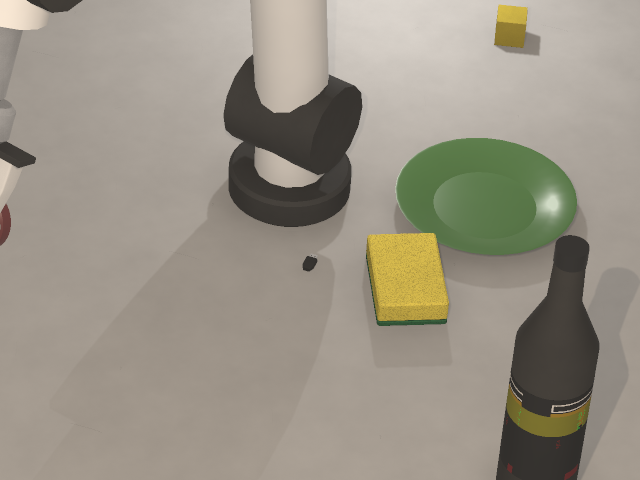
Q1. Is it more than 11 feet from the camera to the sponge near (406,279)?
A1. no

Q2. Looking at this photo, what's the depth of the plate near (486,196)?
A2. 8.6 feet

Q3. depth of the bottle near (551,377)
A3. 7.1 feet

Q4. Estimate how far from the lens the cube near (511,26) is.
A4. 9.2 feet

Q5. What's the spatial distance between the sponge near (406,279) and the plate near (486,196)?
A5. 0.6 feet

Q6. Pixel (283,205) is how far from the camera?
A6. 8.3 feet

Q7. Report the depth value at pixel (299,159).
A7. 8.2 feet

